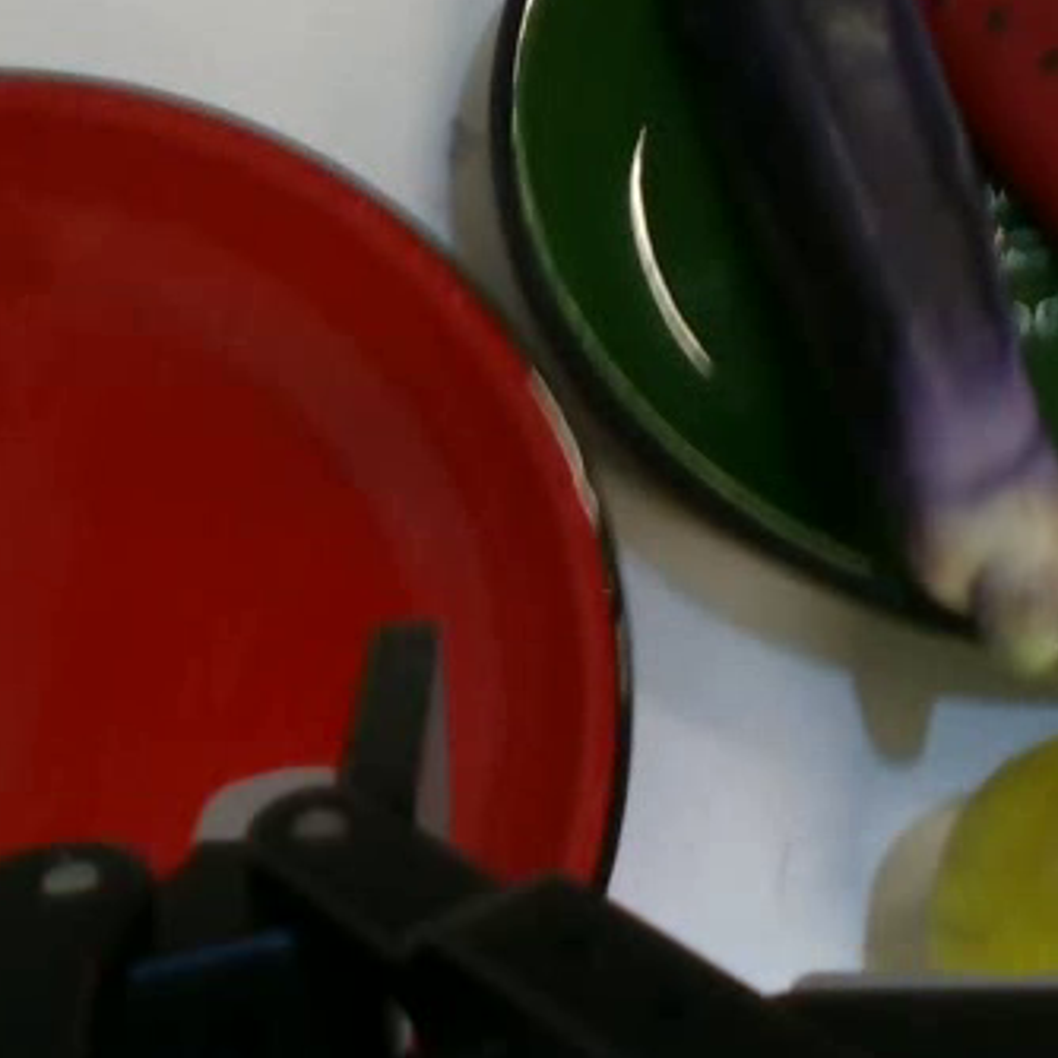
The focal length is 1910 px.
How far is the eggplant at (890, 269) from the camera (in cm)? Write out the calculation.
Real span: about 4.3 cm
Edges: (790, 307), (992, 231)
Span in the image = sqrt((992 - 790)^2 + (307 - 231)^2) = 216 px
Depth = focal length * real span / span in the image = 1910 * 4.3 / 216 = 38.0 cm
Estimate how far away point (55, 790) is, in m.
0.36
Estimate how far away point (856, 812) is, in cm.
36.9
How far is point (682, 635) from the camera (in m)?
0.38
